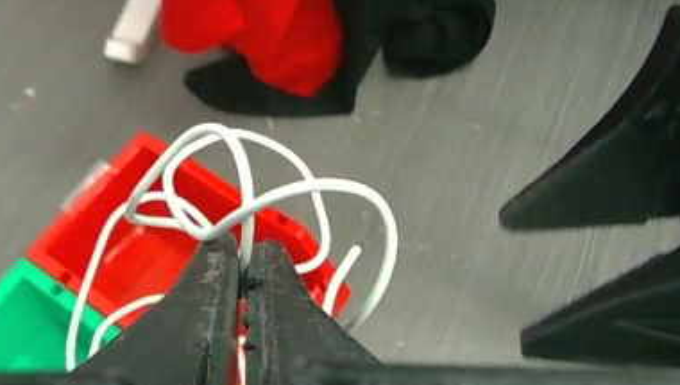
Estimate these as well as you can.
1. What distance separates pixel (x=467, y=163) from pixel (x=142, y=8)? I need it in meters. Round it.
0.31 m
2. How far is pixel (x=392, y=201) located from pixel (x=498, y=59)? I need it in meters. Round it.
0.17 m
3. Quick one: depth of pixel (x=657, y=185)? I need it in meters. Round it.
0.35 m
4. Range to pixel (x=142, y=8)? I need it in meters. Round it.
0.66 m
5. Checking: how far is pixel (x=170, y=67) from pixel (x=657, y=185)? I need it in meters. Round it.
0.43 m
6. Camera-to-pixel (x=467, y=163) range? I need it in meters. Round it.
0.63 m
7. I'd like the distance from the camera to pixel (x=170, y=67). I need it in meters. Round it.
0.66 m
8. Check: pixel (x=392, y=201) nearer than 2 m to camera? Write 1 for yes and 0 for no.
1
